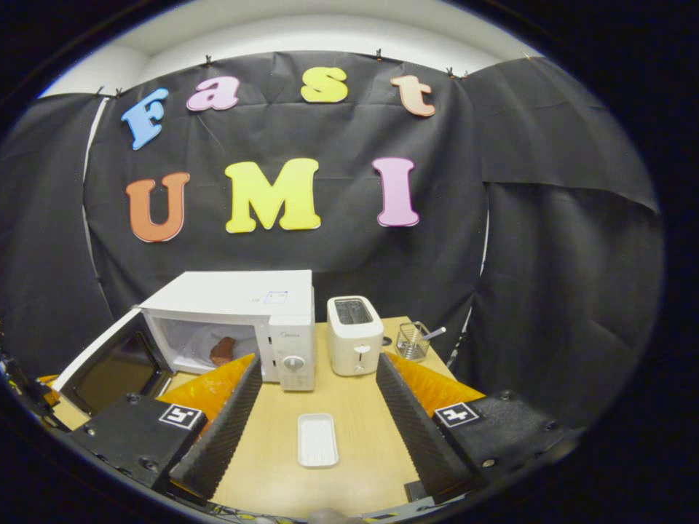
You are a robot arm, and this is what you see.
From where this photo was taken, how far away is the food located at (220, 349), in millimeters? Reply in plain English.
That's 524 millimetres.

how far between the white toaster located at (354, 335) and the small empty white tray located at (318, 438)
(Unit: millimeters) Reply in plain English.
Around 284 millimetres, point to point.

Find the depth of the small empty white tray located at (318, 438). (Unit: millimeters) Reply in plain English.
I'd estimate 334 millimetres.

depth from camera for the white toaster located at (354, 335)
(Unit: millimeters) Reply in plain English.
The white toaster located at (354, 335) sits about 525 millimetres away.

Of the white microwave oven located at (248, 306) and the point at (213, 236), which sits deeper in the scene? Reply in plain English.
The point at (213, 236) is further away.

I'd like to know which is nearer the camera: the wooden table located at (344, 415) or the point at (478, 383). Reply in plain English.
Going with the wooden table located at (344, 415).

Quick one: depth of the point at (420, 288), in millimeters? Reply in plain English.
980 millimetres.

